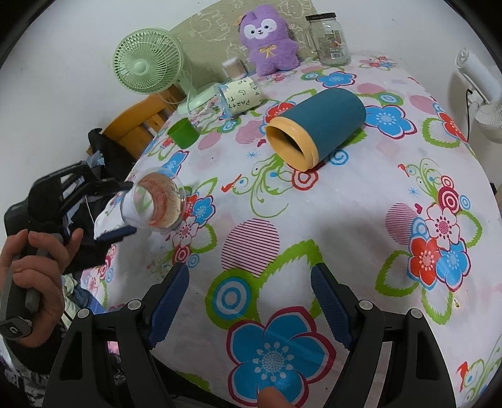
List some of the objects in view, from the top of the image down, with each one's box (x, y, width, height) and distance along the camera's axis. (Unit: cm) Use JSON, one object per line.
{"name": "white printed paper cup", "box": [220, 77, 42, 41], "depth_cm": 28.8}
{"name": "wooden chair", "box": [103, 85, 82, 74], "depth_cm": 77.6}
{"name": "blue and yellow cylinder", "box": [266, 88, 100, 83], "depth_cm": 15.4}
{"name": "green plastic cup", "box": [167, 118, 32, 31], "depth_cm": 33.3}
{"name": "black bag", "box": [88, 128, 48, 53], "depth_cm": 85.6}

